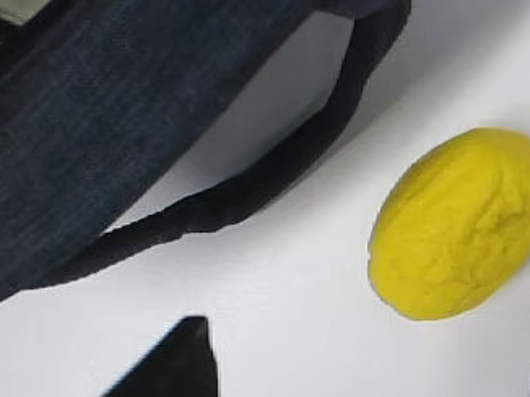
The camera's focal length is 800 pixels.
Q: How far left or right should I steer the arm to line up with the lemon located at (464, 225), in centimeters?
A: My estimate is 3.0 cm right.
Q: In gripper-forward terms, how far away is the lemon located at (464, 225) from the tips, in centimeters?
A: The lemon located at (464, 225) is 10.9 cm ahead.
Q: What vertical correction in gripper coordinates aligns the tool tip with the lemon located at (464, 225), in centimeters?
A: Move 3.0 cm down.
